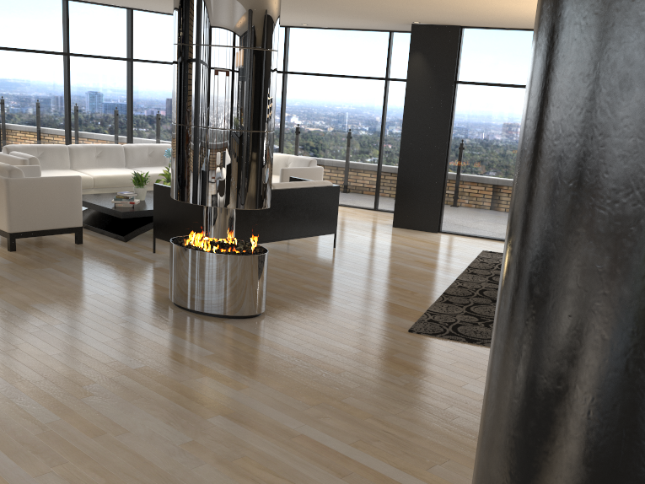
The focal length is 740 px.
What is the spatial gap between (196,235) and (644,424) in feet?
17.6

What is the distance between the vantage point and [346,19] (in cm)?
1023

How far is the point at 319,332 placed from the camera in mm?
5769

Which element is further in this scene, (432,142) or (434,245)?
(432,142)

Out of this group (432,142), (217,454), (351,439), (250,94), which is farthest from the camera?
(432,142)

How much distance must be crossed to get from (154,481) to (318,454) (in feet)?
2.80

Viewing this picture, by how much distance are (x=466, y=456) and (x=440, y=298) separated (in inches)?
123

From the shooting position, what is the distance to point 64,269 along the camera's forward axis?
7.11 meters

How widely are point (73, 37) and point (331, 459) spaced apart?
8.38 metres

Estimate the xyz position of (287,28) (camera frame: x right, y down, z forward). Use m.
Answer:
(-0.56, -3.37, 12.05)

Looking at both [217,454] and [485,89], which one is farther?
[485,89]

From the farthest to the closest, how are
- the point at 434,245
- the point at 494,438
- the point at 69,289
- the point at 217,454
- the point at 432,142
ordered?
the point at 432,142
the point at 434,245
the point at 69,289
the point at 217,454
the point at 494,438

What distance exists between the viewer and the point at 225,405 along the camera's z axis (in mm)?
4331

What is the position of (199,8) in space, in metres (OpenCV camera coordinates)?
(-0.89, -1.70, 5.55)

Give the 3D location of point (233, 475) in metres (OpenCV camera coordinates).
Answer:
(-0.43, 1.13, 3.54)

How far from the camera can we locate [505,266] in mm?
1113

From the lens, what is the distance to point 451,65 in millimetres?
9954

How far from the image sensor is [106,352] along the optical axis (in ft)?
16.5

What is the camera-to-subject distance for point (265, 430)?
4.04m

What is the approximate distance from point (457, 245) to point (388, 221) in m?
1.70

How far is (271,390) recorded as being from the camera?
4585 millimetres

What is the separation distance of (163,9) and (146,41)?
2.08 ft

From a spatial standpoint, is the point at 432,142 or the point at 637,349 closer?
the point at 637,349
